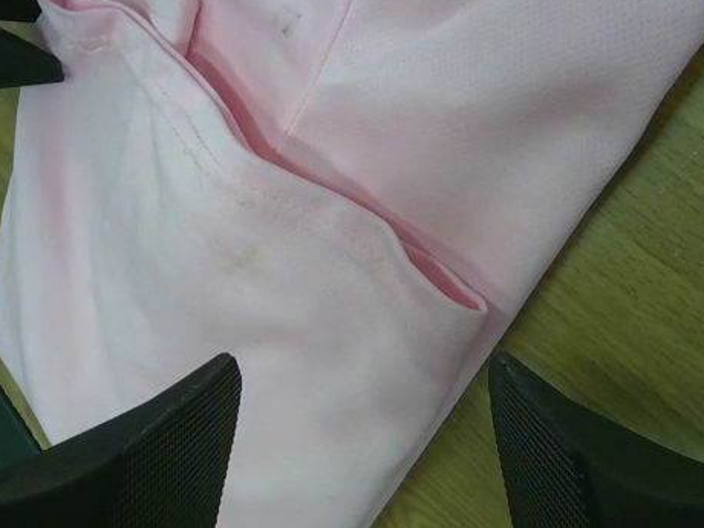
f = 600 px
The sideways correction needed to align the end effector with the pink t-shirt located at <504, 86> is 4 cm to the right.
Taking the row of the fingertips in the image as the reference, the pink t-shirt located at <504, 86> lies above it.
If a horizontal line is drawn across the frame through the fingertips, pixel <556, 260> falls above it.
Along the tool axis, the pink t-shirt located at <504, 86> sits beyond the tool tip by 6 cm.
